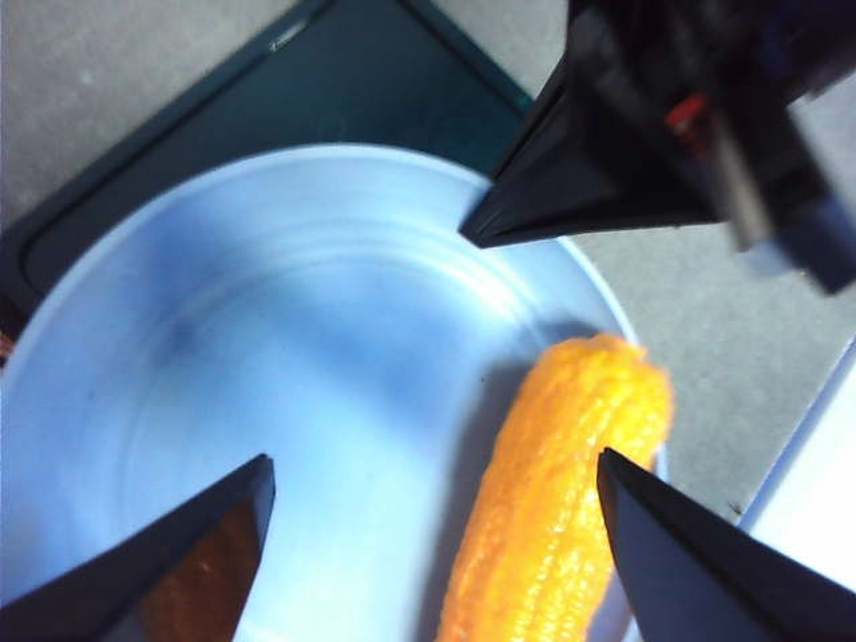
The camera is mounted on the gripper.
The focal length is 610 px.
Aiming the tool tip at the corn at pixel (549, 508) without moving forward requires 3.6 centimetres to the right and 5.9 centimetres down.
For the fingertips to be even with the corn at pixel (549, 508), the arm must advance 6.4 centimetres.
